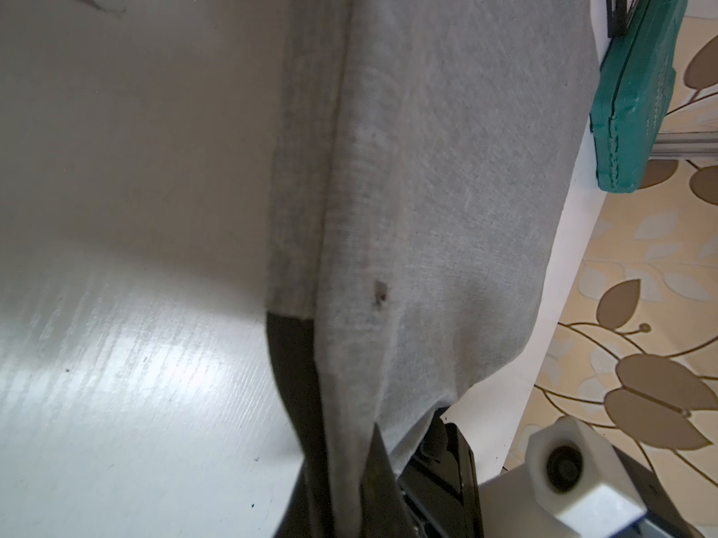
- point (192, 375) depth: 5 inches
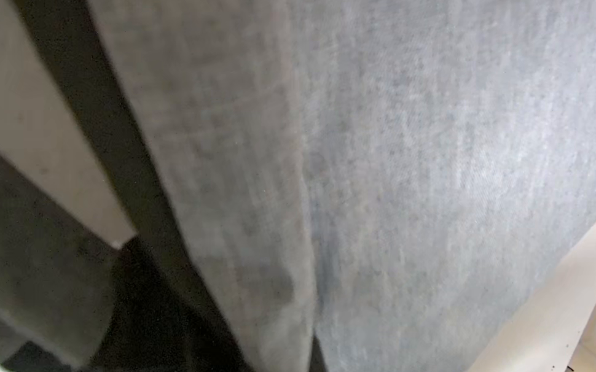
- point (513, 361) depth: 16 inches
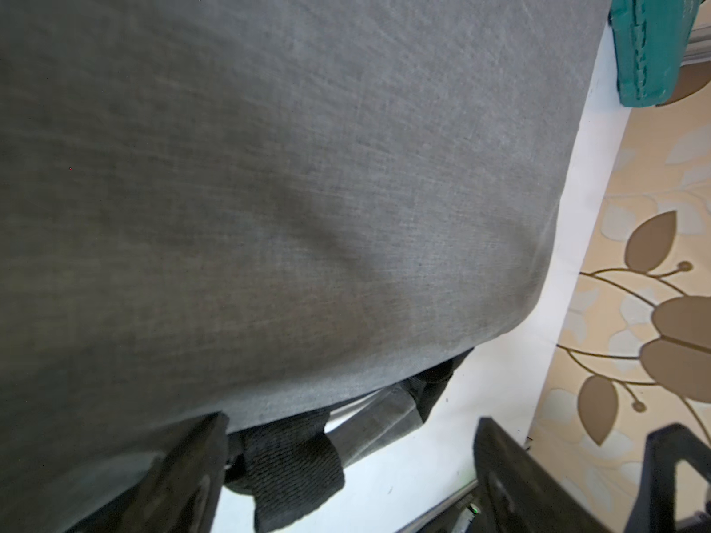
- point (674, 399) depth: 19 inches
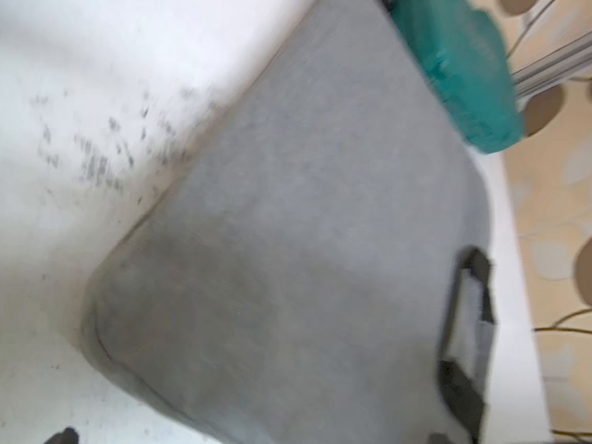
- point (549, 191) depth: 25 inches
